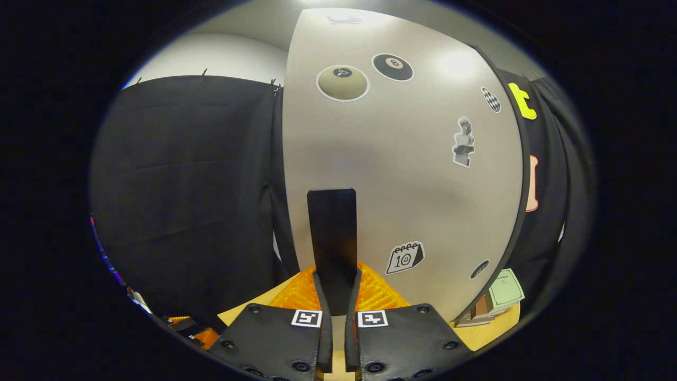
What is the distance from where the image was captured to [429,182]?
0.496ft

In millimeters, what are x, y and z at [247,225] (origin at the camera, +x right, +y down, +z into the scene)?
(-425, 163, 687)

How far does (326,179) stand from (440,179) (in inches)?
4.55

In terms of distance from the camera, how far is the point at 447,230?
0.158 metres

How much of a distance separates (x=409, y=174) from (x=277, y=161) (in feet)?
2.380

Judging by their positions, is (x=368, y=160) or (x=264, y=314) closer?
(x=264, y=314)

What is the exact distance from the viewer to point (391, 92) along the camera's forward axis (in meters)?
0.135

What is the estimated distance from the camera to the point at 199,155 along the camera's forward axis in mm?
522

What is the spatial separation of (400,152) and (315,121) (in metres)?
0.082

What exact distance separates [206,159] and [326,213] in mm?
746

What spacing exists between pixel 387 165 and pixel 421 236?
0.091 meters

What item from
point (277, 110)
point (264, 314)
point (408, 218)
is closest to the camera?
point (264, 314)

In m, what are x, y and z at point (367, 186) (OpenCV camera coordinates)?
(0.024, -0.008, 0.145)

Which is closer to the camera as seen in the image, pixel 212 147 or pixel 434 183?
pixel 434 183

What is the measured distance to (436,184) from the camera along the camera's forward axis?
0.499 feet

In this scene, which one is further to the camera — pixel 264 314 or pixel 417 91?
pixel 417 91

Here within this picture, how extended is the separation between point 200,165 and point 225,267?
520mm

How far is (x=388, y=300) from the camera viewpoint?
0.086 metres

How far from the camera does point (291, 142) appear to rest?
0.137 m

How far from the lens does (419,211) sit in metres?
0.153

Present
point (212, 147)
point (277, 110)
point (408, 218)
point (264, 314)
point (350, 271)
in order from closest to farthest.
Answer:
1. point (264, 314)
2. point (350, 271)
3. point (408, 218)
4. point (212, 147)
5. point (277, 110)

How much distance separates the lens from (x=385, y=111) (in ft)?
0.453

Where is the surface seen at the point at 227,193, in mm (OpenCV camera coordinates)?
(-499, -3, 630)
